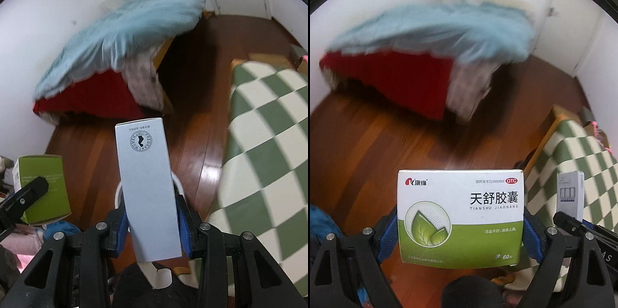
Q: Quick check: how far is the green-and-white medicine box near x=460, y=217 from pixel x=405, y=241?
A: About 1.7 inches.
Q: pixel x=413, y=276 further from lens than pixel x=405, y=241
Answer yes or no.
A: Yes
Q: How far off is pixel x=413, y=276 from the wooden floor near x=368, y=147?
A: Approximately 30.2 inches.
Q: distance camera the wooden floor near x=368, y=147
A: It's 29.6 inches away.
